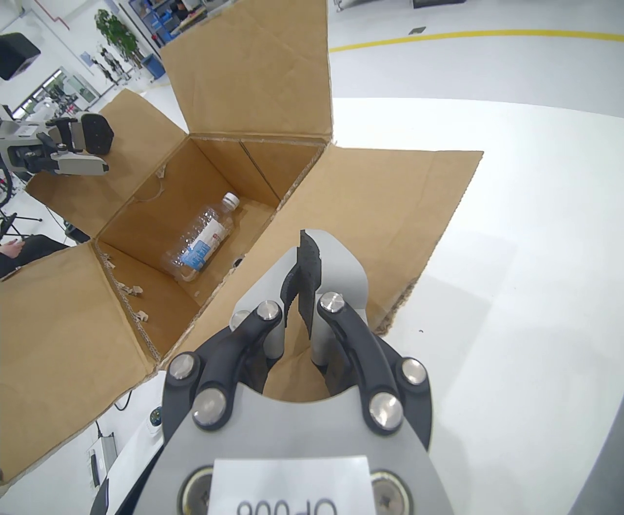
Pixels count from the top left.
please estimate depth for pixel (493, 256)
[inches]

10.0 inches

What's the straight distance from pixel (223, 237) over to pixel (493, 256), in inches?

16.3 inches

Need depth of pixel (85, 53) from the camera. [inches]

182.0 inches

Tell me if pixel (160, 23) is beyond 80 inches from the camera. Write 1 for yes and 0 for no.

1

